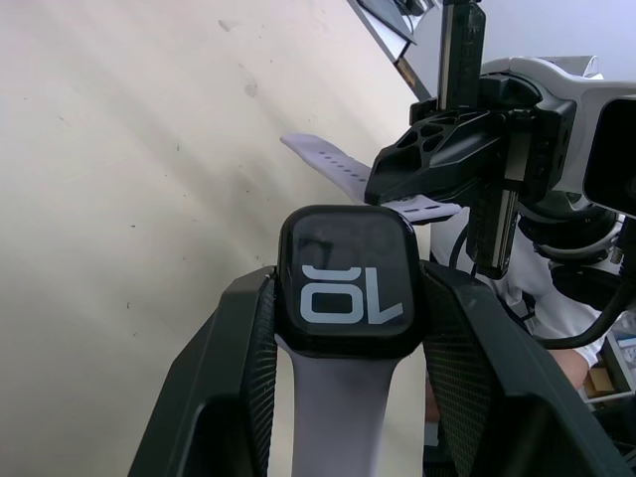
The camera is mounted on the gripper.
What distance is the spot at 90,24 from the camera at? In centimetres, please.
17.6 cm
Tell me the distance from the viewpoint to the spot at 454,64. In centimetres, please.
15.4 cm
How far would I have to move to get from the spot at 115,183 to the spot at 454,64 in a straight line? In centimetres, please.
14.1 cm
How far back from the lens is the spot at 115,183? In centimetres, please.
15.0 cm
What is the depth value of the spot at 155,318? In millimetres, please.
137 mm
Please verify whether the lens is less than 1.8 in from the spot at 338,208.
no
